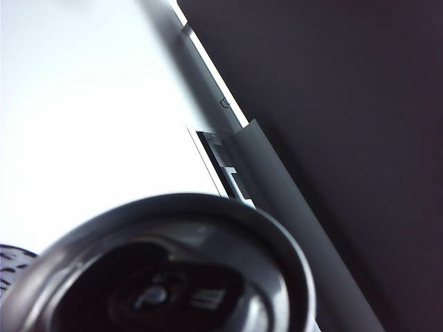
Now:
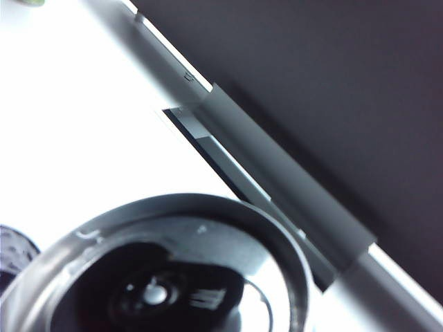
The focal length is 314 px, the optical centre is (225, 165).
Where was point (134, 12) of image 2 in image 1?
[183, 23]
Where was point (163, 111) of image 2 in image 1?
[197, 132]
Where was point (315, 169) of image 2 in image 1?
[341, 239]
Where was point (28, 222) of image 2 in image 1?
[36, 229]
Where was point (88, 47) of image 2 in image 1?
[134, 44]
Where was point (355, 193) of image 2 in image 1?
[380, 278]
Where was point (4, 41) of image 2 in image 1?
[52, 12]
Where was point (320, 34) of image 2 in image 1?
[386, 106]
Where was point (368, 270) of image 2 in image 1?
out of view
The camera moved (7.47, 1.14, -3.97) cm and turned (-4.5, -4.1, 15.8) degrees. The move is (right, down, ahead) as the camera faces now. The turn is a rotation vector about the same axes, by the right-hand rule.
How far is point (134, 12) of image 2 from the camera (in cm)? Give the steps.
In image 1: (183, 23)
Lens distortion: small
With the camera's turn undone = (183, 23) rotated by (4.5, 4.1, -15.8) degrees = (163, 9)
Parallax in x = 163 − 134 = 29 px
Pixels from centre = 163 − 225 = -62 px
Depth = (focal length × move right − pixels from centre × move ahead) / parallax = (314 × 7.47 − (-62) × (-3.97)) / 29 = (2345.58 − 246.14) / 29 = 2099.44 / 29 = 72.4 cm
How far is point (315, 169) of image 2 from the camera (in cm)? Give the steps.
In image 1: (341, 239)
Lens distortion: small
With the camera's turn undone = (341, 239) rotated by (4.5, 4.1, -15.8) degrees = (378, 178)
Parallax in x = 378 − 315 = 63 px
Pixels from centre = 378 − 225 = 153 px
Depth = (focal length × move right − pixels from centre × move ahead) / parallax = (314 × 7.47 − 153 × (-3.97)) / 63 = (2345.58 − (-607.41)) / 63 = 2952.99 / 63 = 46.9 cm
